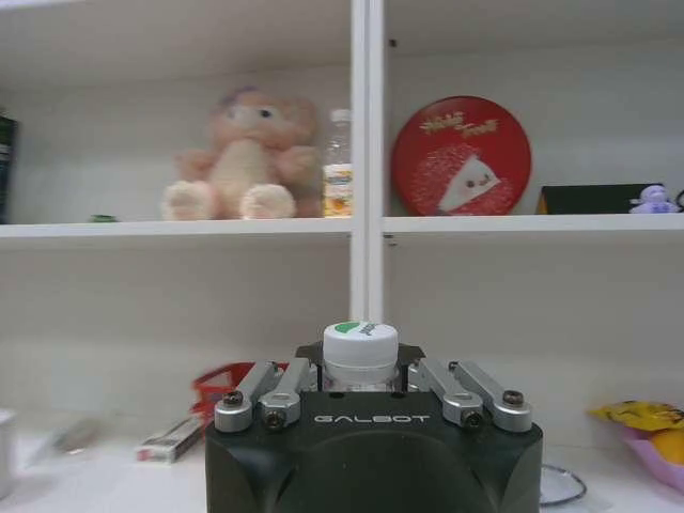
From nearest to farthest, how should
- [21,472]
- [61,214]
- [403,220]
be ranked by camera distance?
[403,220] → [21,472] → [61,214]

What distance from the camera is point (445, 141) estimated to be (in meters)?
0.661

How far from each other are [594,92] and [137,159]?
84.9 cm

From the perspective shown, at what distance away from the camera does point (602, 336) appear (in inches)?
26.93

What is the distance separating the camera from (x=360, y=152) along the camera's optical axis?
518 mm

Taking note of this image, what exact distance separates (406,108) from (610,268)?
0.439 m

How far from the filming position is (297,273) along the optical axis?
76.8 centimetres

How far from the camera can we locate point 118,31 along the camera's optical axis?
26.35 inches

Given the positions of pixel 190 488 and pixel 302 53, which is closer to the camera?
pixel 190 488

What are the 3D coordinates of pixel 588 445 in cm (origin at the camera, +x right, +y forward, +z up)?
(41.0, 67.8, -30.2)

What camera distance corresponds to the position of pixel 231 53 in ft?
2.417

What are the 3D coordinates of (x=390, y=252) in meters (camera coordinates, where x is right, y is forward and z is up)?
(0.090, 0.707, 0.013)

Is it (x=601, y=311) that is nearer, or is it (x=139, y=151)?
(x=601, y=311)

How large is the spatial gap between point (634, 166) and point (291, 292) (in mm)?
618

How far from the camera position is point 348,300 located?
749 millimetres

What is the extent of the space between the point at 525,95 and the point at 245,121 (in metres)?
0.478

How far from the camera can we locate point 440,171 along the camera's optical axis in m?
0.659

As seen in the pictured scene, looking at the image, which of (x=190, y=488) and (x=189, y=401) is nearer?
(x=190, y=488)

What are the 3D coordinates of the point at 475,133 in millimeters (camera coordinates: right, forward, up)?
(216, 653, 200)

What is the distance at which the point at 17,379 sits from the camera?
864 millimetres

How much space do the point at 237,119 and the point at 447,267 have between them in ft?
1.424

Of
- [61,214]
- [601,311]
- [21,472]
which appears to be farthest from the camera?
[61,214]

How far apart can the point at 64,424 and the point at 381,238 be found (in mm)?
689
